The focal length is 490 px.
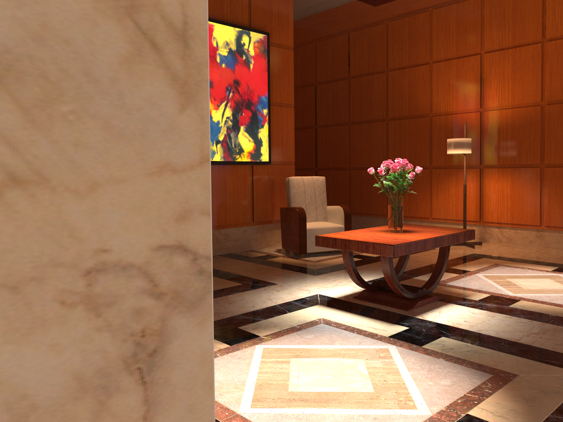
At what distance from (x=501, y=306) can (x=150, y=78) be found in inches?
155

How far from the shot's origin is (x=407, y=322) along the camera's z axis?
3.30 m

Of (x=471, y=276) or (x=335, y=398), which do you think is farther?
(x=471, y=276)

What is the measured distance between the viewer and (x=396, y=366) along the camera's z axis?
2.57 m

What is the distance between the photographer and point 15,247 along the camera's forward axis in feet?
0.72

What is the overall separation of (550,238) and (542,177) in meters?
0.80

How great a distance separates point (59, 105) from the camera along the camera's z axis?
23 cm

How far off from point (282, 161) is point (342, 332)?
3.87 meters

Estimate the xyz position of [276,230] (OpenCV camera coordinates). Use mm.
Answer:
(-72, 539, 6732)

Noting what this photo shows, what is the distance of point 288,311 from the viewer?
3.59 meters

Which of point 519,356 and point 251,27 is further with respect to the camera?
point 251,27

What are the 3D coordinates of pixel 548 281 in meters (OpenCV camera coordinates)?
(2.44, 0.82, 4.45)

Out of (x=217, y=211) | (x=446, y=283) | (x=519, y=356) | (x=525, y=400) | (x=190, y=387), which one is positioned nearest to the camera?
(x=190, y=387)

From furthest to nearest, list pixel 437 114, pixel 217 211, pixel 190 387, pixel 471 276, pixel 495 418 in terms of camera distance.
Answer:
pixel 437 114 > pixel 217 211 > pixel 471 276 > pixel 495 418 > pixel 190 387

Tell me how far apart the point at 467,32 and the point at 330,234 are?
15.4 feet

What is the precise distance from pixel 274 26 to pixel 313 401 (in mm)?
5420

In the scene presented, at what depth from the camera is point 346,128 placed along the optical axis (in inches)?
342

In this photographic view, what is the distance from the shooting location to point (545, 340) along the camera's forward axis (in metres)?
2.93

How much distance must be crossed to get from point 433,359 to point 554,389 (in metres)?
0.59

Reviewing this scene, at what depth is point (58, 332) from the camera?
23cm

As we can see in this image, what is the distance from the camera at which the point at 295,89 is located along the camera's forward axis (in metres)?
9.59

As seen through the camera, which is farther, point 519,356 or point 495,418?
point 519,356

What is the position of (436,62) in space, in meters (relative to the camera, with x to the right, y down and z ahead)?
(2.35, -1.95, 7.36)
